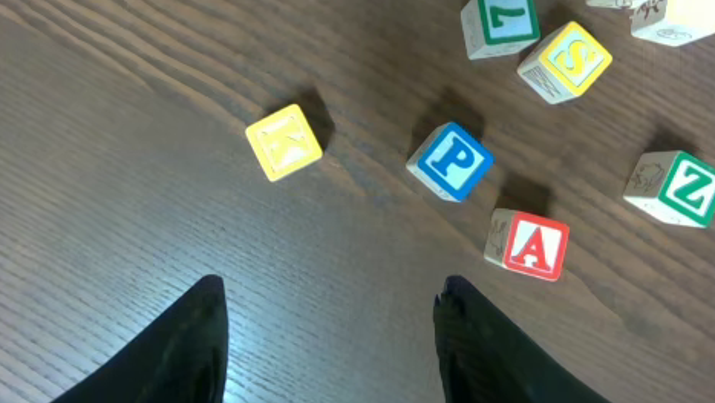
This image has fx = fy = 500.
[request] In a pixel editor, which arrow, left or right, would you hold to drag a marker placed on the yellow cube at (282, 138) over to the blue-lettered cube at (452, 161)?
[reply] right
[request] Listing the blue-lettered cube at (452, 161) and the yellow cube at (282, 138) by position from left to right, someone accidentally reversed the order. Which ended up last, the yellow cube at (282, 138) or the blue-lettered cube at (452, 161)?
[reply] the yellow cube
